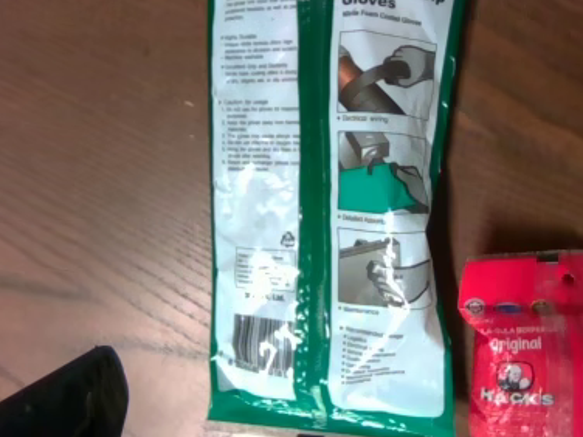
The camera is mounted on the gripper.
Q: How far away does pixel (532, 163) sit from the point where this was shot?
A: 25.1 cm.
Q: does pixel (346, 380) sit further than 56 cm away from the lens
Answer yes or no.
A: No.
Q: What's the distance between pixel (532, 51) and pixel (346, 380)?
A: 19.7 cm.
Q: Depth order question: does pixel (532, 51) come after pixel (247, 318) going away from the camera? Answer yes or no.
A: No.
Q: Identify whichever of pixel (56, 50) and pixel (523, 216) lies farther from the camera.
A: Pixel (56, 50).
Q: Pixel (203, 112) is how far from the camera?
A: 28.8 cm.
